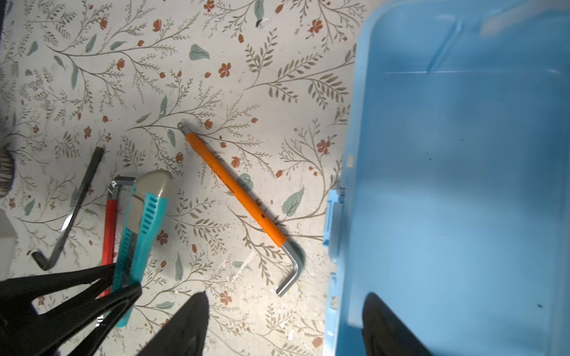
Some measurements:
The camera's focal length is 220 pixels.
[request] Pixel (x=345, y=263) — depth?
(a) 3 inches
(b) 5 inches
(c) 12 inches
(d) 8 inches
[reply] (b) 5 inches
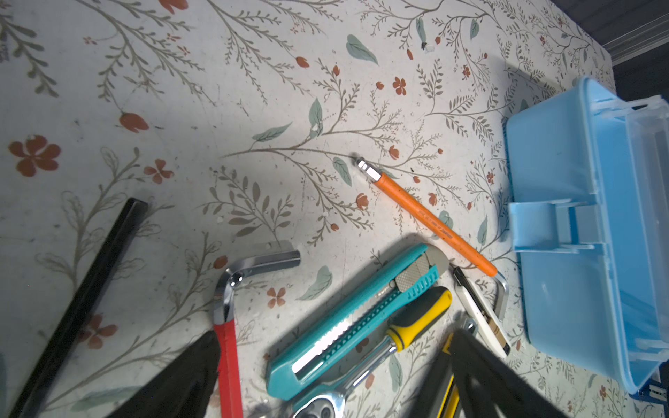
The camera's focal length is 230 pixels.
[request] Pixel (x=318, y=378) — depth?
(a) 6 inches
(b) 3 inches
[reply] (a) 6 inches
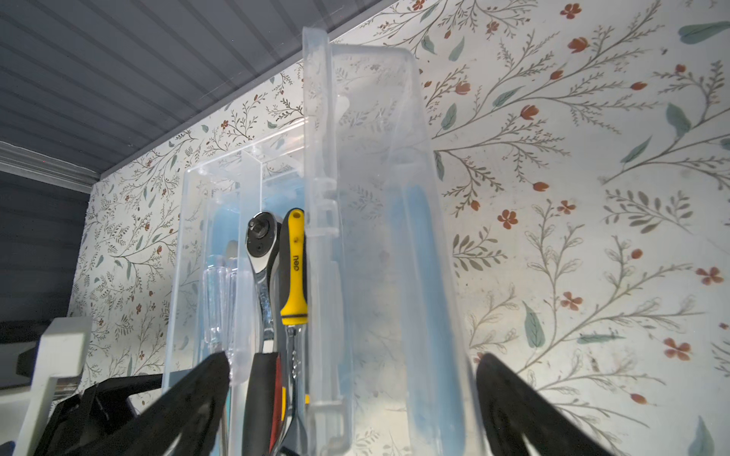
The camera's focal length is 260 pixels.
[request] Pixel (x=614, y=414) — depth?
(a) 7 inches
(b) 4 inches
(c) 12 inches
(d) 3 inches
[reply] (a) 7 inches
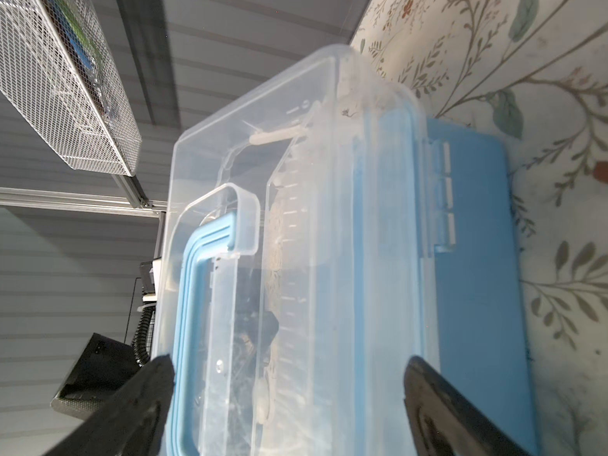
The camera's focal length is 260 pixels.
[request] Pixel (x=469, y=113) — depth?
(a) 30 inches
(b) 8 inches
(c) 15 inches
(d) 59 inches
[reply] (b) 8 inches
